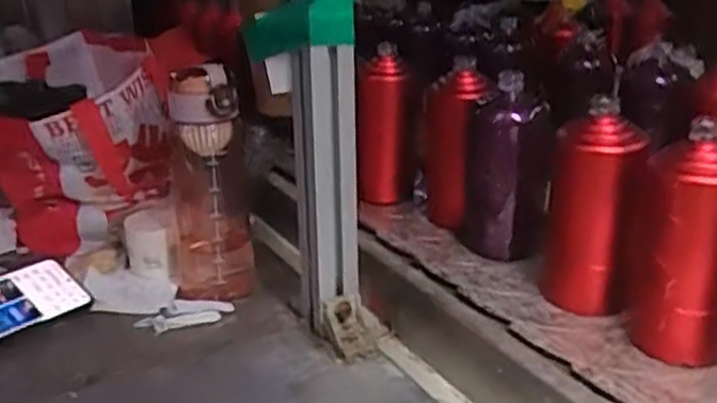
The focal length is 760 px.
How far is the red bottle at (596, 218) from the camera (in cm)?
69.2
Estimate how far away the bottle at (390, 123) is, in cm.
94.6
